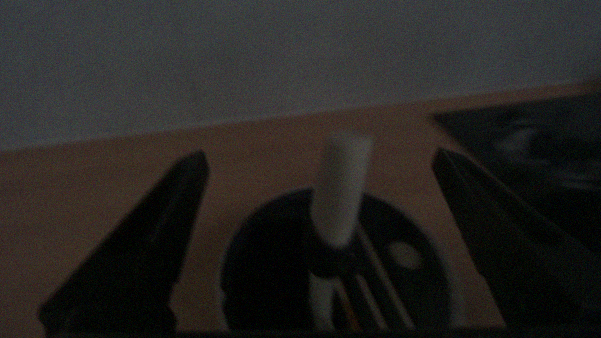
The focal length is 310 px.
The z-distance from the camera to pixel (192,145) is 59.2 cm.
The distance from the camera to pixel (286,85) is 67.7 cm.
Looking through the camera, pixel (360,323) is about 16.3 cm away.
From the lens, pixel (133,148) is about 57.2 cm away.
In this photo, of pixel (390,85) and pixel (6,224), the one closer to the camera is pixel (6,224).
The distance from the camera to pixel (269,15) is 57.0 cm.
